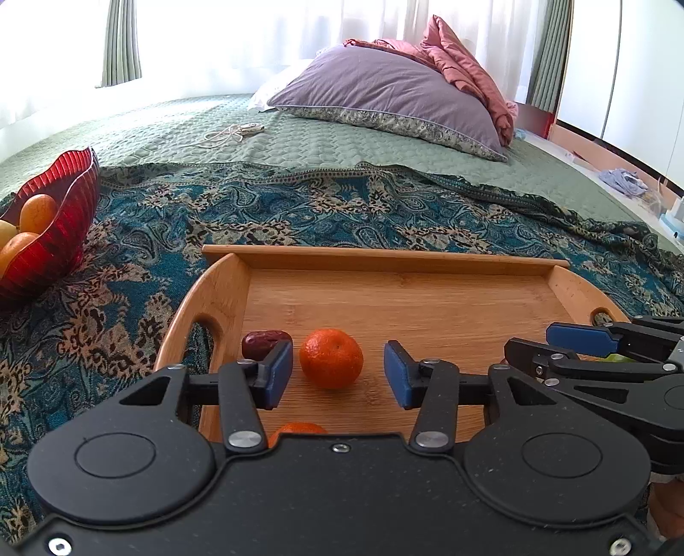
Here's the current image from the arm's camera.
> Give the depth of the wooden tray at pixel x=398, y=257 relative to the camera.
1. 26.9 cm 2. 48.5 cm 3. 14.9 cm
1. 26.9 cm
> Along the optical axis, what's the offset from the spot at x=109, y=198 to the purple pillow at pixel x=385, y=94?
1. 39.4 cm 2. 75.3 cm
1. 39.4 cm
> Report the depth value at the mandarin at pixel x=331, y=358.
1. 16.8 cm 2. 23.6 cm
1. 16.8 cm
